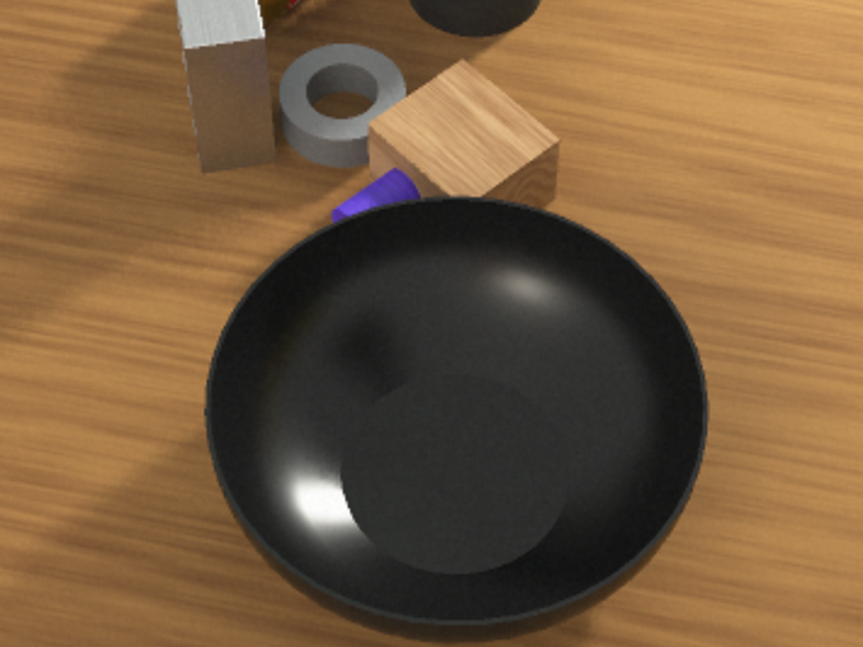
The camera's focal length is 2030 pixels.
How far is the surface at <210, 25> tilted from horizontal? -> About 0°
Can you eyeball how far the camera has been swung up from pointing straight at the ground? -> About 34°
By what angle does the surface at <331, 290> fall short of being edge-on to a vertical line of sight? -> About 35°
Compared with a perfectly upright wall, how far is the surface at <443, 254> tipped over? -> About 33°
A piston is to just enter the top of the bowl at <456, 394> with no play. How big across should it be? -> About 18.2cm
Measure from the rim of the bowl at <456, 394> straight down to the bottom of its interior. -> About 5.6cm
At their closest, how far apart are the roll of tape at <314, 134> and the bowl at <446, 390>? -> About 7.3cm
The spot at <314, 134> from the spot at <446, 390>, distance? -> About 13.3cm
